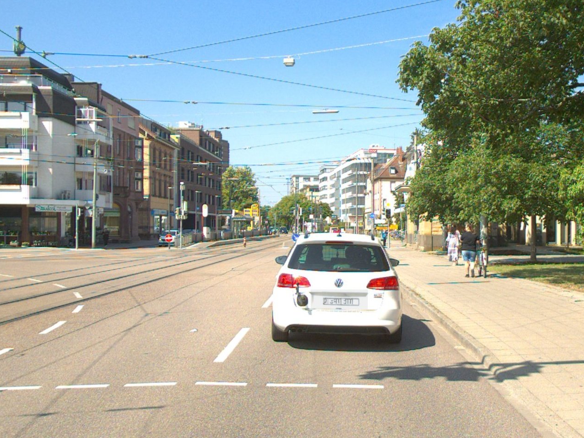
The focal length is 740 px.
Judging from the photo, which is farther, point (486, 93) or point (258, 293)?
point (486, 93)

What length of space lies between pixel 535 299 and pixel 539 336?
4.41 meters

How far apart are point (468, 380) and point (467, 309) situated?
5495 mm

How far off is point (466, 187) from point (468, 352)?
21.9m

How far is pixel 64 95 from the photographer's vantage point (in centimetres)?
6553

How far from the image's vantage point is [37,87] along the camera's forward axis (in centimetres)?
6223

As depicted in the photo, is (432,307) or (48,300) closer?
(432,307)

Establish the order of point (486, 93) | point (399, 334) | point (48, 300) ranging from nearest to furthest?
point (399, 334), point (48, 300), point (486, 93)

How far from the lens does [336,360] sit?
863 centimetres

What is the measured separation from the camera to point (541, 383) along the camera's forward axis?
7.17 meters

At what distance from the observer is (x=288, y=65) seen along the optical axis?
3301 cm

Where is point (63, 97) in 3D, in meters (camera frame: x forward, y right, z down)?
(65.13, -19.33, -9.82)

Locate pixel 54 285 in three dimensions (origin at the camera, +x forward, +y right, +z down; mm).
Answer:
(21642, -6691, 1794)

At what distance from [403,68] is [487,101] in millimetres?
2945

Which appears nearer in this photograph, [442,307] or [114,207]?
[442,307]

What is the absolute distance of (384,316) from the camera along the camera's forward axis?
8.92 metres

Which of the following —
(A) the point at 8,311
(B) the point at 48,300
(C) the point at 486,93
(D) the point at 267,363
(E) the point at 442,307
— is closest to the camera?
(D) the point at 267,363

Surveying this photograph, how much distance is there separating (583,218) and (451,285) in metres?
5.68

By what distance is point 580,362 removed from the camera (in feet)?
25.9

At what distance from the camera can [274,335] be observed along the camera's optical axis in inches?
380

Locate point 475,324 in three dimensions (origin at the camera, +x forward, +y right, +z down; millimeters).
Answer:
(10804, 2704, 1491)

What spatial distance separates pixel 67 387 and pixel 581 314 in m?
7.82

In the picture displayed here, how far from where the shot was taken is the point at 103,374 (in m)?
7.91
